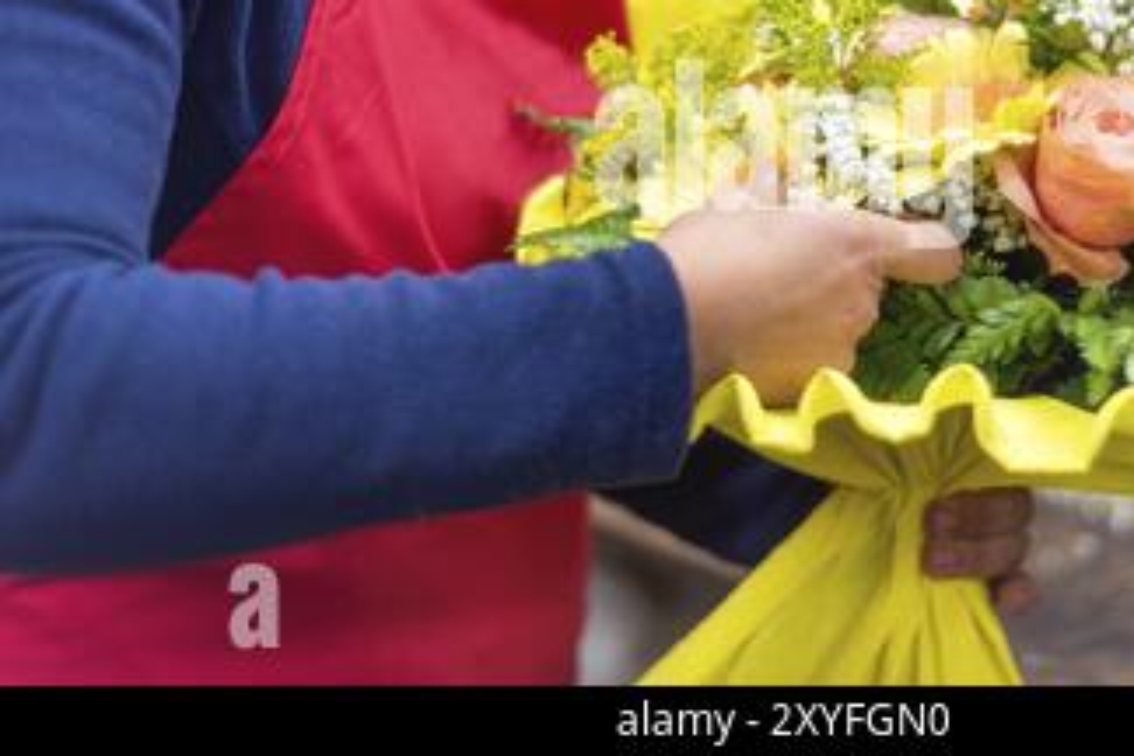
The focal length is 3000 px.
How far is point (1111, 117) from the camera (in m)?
1.147
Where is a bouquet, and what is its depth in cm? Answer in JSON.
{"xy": [1086, 243], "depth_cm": 115.7}
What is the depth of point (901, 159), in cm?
115.7
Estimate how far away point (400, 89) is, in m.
1.268
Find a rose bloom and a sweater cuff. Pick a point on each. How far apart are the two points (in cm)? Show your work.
Rose bloom: pixel (1107, 173), depth ≈ 112.8 cm
Sweater cuff: pixel (649, 376), depth ≈ 107.6 cm
Gap across the image ≈ 18.5 cm
Depth gap = 112.8 - 107.6 = 5.2 cm
Straight-line distance = √(gap across the image² + depth gap²) = √(18.5² + 5.2²) = 19.2 cm
